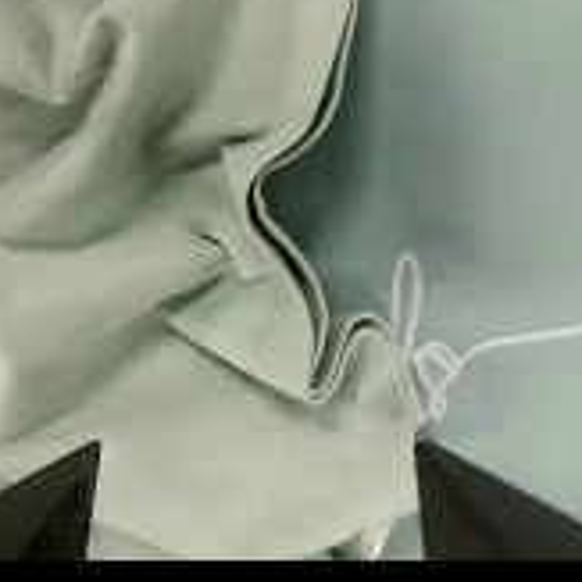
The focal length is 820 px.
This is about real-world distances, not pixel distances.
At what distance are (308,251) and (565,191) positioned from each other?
0.239 feet

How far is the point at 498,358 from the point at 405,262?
3.5cm

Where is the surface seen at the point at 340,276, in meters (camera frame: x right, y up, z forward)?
(0.014, 0.004, 0.234)

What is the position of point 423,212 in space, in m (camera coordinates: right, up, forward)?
(0.034, 0.020, 0.215)

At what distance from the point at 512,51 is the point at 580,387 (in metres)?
0.084

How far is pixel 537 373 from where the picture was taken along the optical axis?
0.701 feet

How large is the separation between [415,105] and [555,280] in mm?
55

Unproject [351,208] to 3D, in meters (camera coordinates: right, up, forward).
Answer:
(0.017, 0.022, 0.226)

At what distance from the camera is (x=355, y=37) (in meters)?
0.209

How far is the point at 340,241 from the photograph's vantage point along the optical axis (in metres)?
0.230

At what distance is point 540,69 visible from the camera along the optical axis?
19.0cm

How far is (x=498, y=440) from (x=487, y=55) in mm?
101

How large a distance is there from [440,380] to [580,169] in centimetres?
6.8

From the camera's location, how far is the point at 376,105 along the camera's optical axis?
8.35 inches

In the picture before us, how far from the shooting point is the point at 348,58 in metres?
0.212

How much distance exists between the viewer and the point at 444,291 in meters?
0.220

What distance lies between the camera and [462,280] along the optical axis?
0.216m

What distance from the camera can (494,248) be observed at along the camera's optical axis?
0.209m
